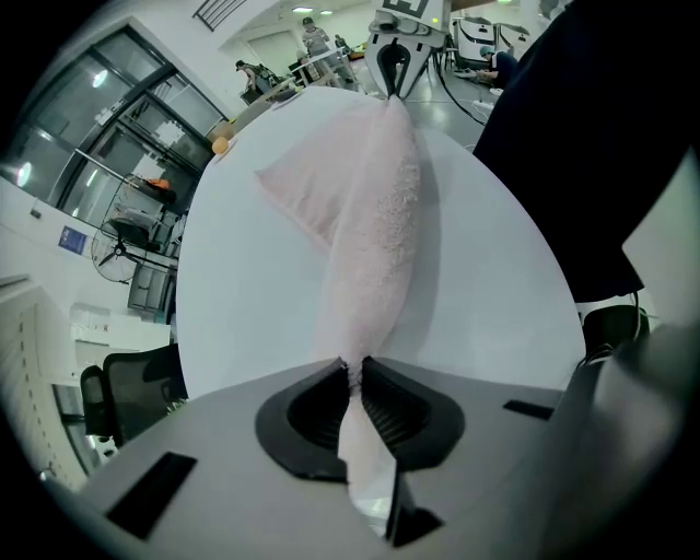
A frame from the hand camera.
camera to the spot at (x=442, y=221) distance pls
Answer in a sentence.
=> The spot at (x=442, y=221) lies at roughly 0.150 m from the camera.
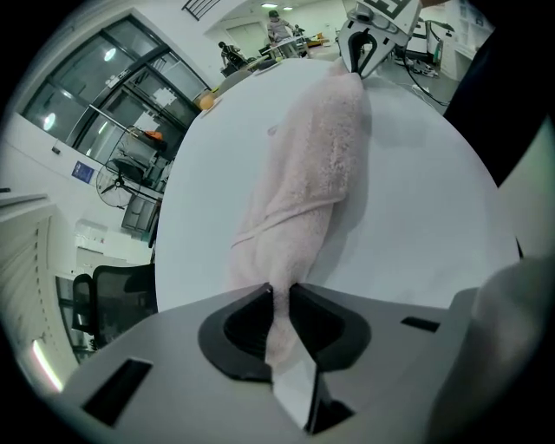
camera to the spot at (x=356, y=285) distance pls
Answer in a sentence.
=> The spot at (x=356, y=285) lies at roughly 0.092 m from the camera.
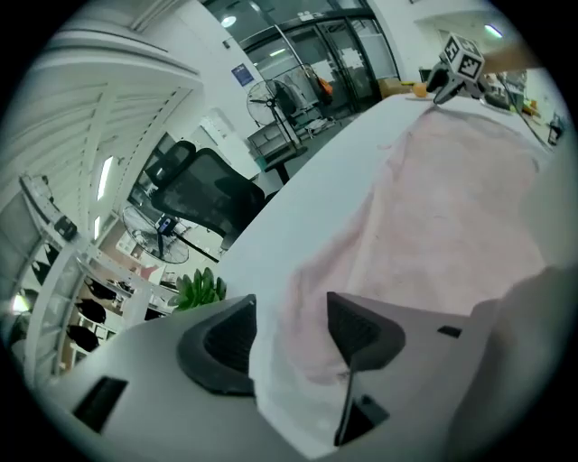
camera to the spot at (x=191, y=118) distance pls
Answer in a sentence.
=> The spot at (x=191, y=118) lies at roughly 1.973 m from the camera.
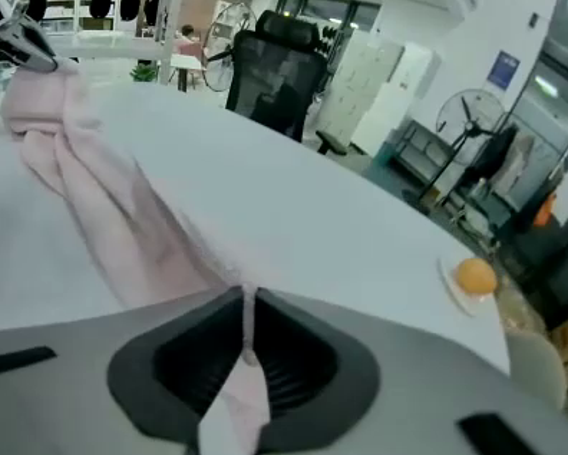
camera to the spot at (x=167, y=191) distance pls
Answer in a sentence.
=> The spot at (x=167, y=191) lies at roughly 0.266 m from the camera.
